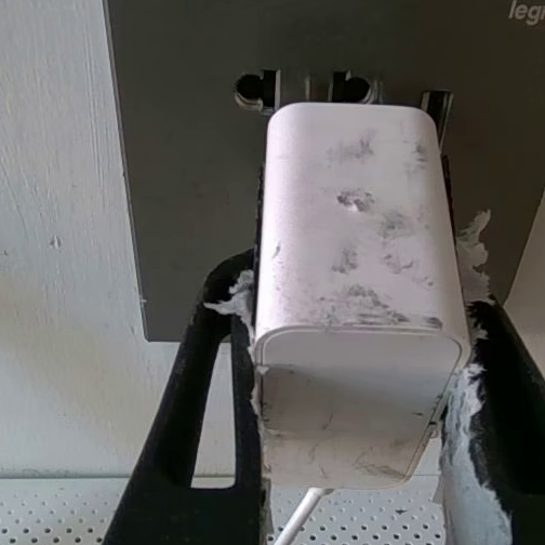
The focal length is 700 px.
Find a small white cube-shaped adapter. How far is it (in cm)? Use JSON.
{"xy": [360, 351], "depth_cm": 9.9}
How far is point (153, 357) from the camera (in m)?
0.190
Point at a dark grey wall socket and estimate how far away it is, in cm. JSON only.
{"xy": [250, 32], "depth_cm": 12.5}
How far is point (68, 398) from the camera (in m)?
0.201
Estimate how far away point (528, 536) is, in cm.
7.5
